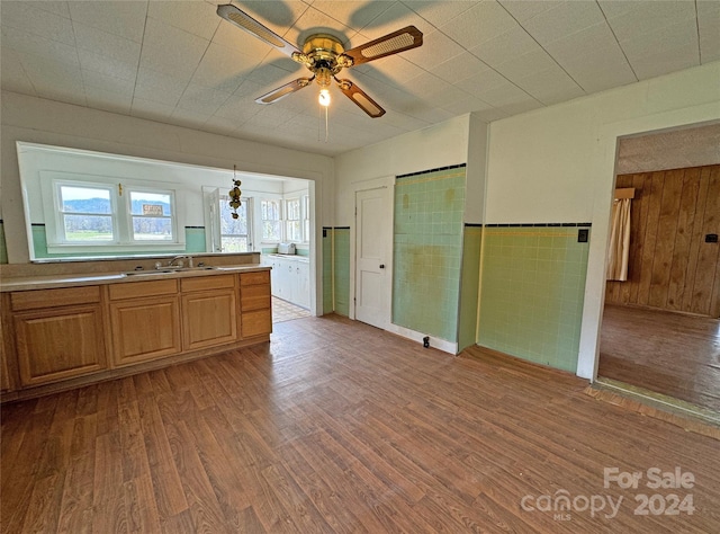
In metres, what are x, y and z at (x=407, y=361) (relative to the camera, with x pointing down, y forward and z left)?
(0.97, 3.10, -0.49)

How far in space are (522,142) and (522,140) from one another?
0.07 ft

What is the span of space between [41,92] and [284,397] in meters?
3.30

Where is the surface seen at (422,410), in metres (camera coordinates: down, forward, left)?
(1.07, 2.24, -0.47)

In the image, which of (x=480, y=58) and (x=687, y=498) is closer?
(x=687, y=498)

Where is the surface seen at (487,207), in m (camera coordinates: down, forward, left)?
(-0.66, 3.33, -1.42)

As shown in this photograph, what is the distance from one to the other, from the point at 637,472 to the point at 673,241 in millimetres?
5066

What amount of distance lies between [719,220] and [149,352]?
7669 millimetres

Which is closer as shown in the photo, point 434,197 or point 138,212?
point 434,197

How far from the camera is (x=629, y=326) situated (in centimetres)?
425

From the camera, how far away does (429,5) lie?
1.55m

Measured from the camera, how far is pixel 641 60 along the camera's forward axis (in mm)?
2025

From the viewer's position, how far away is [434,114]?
9.83 ft

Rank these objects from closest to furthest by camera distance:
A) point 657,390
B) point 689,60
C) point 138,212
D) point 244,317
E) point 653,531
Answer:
1. point 653,531
2. point 689,60
3. point 657,390
4. point 244,317
5. point 138,212

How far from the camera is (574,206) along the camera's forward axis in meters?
2.72

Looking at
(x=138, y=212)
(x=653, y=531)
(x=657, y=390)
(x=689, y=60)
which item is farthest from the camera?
(x=138, y=212)

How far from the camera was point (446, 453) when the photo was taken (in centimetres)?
181

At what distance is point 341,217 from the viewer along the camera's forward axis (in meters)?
4.68

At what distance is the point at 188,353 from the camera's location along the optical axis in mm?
3045

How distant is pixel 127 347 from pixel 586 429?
370cm

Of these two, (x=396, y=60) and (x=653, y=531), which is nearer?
(x=653, y=531)

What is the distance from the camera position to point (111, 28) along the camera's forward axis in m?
1.74

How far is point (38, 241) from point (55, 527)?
4.78 m
